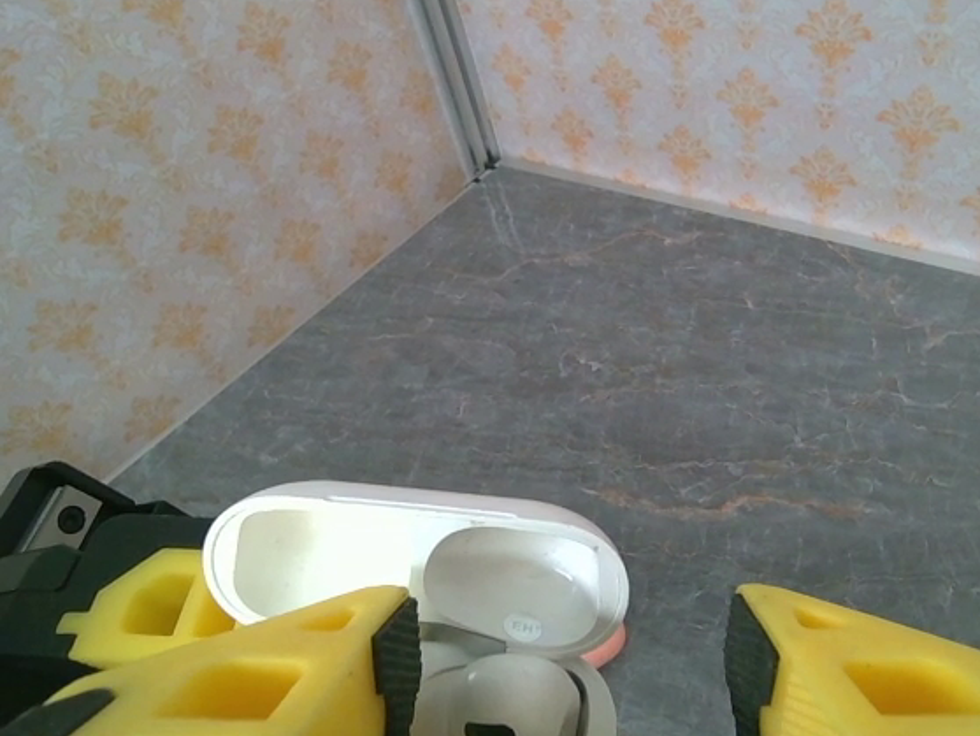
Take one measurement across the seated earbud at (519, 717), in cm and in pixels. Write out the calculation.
True span ≈ 1.8 cm
Edge pixels: (452, 707), (577, 726)
Span in the image = √((577 - 452)² + (726 - 707)²) = 126 px
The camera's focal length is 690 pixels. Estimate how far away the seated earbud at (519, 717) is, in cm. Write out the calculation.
Distance = focal length · true span / span in the image = 690 · 1.8 / 126 = 9.9 cm
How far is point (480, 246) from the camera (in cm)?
70.2
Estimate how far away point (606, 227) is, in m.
0.68
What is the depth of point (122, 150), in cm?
56.8
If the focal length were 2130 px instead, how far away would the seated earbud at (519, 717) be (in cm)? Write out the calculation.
Distance = focal length · true span / span in the image = 2130 · 1.8 / 126 = 30.4 cm
